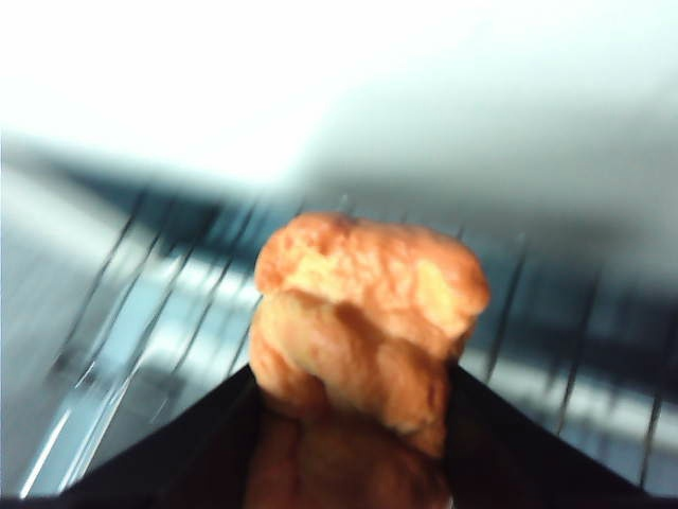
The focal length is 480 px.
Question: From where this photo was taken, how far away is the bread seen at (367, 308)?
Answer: about 0.110 metres

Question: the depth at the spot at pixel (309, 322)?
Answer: about 0.105 metres

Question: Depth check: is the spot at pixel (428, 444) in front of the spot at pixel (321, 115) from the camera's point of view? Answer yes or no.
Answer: yes

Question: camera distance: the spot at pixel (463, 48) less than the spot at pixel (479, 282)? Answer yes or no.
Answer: no

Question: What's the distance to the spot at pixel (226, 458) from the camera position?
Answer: about 0.090 metres

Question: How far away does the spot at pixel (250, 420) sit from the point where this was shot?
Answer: about 0.102 metres

